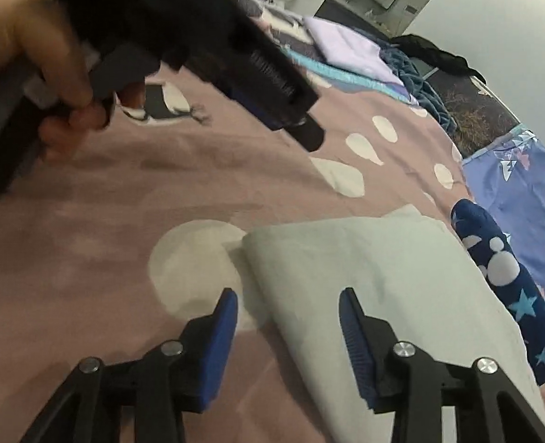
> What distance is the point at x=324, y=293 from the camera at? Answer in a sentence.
The camera sees the point at x=324, y=293 at a depth of 6.2 in.
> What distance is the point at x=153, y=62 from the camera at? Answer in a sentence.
The camera sees the point at x=153, y=62 at a depth of 3.5 in.
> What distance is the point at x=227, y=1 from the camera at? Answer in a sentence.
The camera sees the point at x=227, y=1 at a depth of 3.0 in.
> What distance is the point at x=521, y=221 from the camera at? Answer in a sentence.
The camera sees the point at x=521, y=221 at a depth of 29.4 in.
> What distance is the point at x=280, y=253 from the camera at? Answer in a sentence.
The camera sees the point at x=280, y=253 at a depth of 6.4 in.
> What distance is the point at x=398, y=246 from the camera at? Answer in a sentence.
The camera sees the point at x=398, y=246 at a depth of 8.4 in.
